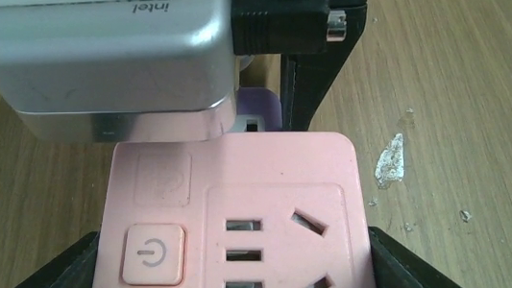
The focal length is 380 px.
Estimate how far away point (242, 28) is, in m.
0.061
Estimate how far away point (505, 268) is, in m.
0.162
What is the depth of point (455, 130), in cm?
19.2
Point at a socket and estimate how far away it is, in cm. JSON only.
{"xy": [270, 264], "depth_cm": 7.8}
